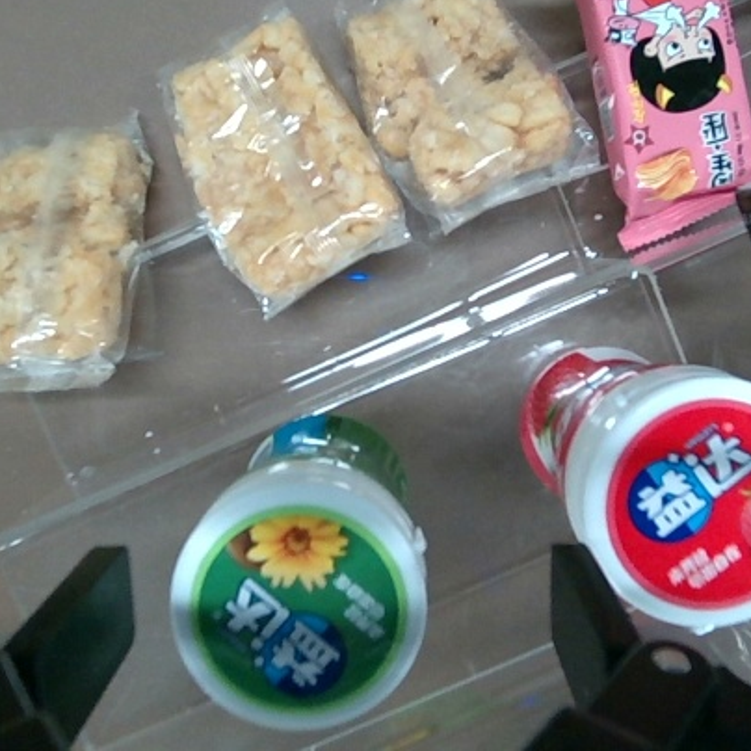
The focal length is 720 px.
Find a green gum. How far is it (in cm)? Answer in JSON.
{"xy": [300, 593], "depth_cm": 15.0}
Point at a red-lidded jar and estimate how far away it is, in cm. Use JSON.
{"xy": [699, 502], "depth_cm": 15.1}
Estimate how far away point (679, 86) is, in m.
0.25
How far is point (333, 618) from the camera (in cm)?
15.0
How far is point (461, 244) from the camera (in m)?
0.32
